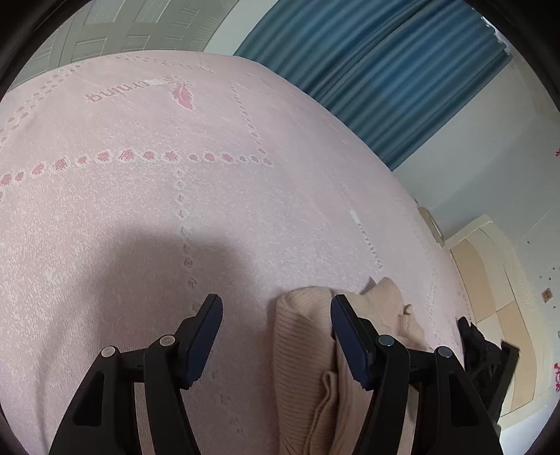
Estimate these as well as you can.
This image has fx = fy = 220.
Along the viewing direction, how far away is the spot at column 204, row 305? Give it in centimeters. No need to be exact. Write numbers in words. Ten centimetres.
Say how far the spot at column 219, row 356 is from the spot at column 426, row 223. Give it in centimeters. No need to be exact. Write numbers in words. One hundred fifty centimetres.
Roughly how far is the spot at column 204, row 305 from the spot at column 230, row 210 in the actual scene? Give it in centimeters. No need to be exact. Write numbers in words. Thirteen centimetres.
Depth reading at the spot at column 372, row 73? Give it in centimeters. No need to be exact. Write numbers in words. One hundred twenty-eight centimetres.
